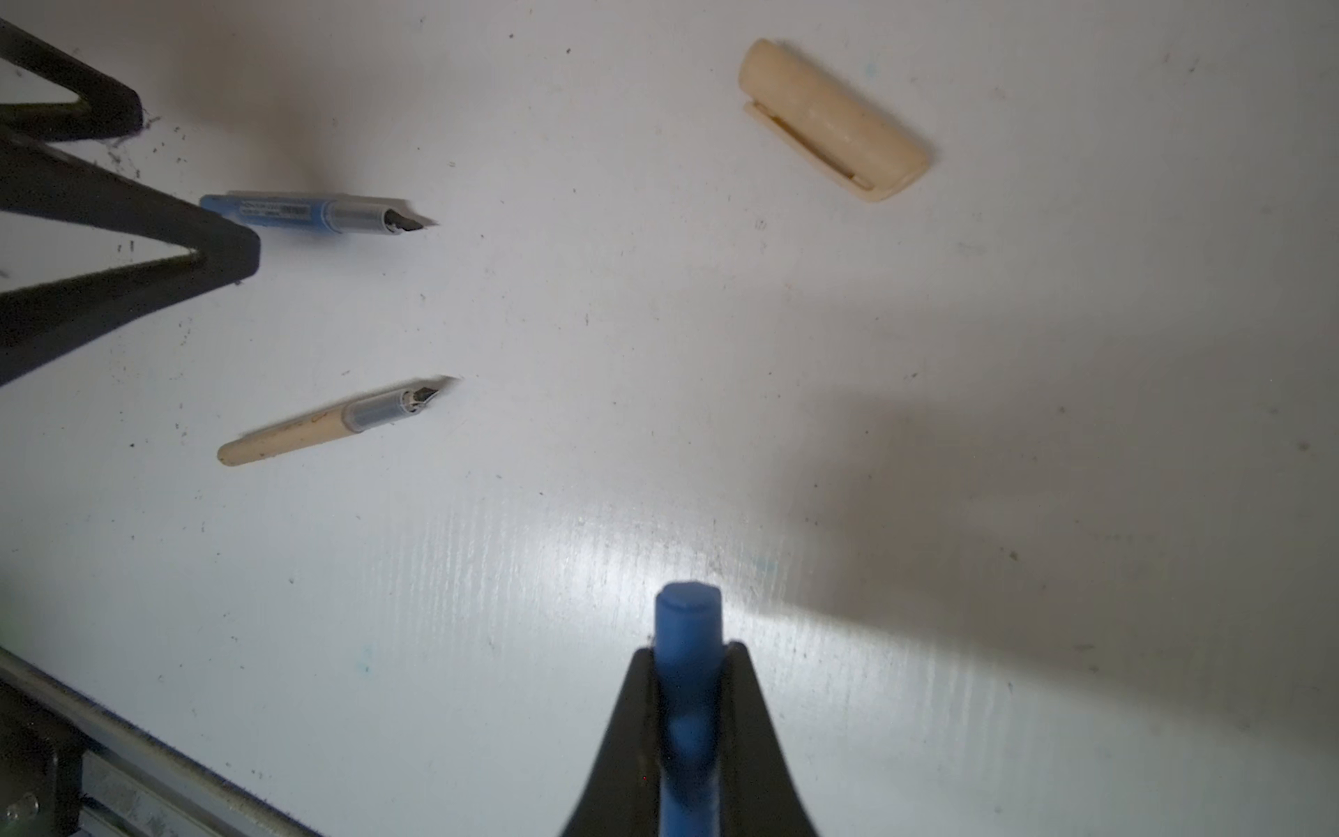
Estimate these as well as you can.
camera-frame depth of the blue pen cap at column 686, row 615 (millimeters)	80
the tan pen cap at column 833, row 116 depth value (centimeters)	13
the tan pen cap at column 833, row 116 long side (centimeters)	6
